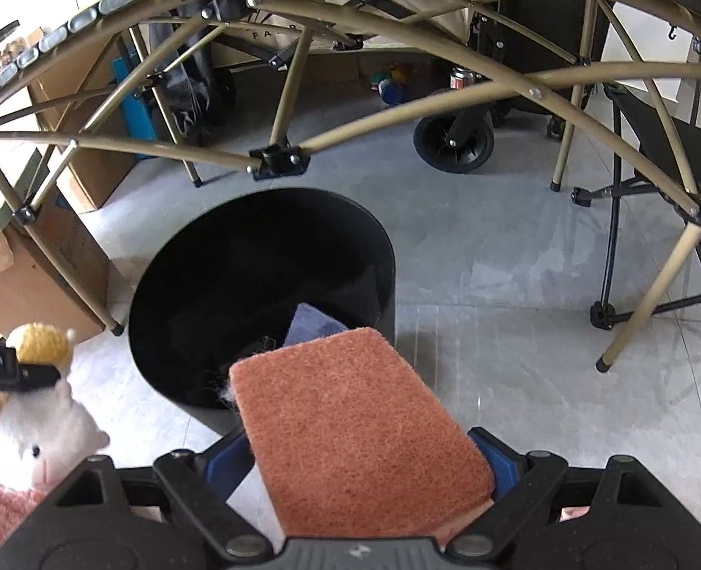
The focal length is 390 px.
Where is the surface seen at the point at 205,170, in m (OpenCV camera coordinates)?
(-0.383, -0.313, 0.944)

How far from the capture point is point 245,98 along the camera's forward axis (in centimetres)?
123.7

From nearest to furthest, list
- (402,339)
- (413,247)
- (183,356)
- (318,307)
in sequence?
(183,356) < (318,307) < (402,339) < (413,247)

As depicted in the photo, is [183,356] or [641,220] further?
[641,220]

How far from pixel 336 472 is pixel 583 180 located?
91.4cm

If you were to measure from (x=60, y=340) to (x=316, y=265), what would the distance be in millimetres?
279

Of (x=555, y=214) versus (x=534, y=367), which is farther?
(x=555, y=214)

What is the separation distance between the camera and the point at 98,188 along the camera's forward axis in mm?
923

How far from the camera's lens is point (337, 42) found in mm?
571

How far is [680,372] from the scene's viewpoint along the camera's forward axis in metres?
0.452

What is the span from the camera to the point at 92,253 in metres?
0.696

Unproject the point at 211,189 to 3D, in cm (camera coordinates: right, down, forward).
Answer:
(-33.8, -24.2, 88.1)

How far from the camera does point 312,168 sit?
2.848 ft

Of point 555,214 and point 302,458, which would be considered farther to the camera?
point 555,214

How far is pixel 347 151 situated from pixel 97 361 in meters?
0.716

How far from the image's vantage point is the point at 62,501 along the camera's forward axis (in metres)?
0.057

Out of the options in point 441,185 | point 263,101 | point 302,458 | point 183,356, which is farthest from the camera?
point 263,101

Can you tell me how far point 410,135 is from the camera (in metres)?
0.923

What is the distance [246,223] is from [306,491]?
1.056 ft

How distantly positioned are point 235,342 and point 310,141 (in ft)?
0.851

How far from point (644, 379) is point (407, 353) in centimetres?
38.7

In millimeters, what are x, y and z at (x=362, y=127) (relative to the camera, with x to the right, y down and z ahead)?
(9, -127, 291)

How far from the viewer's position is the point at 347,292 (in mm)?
447
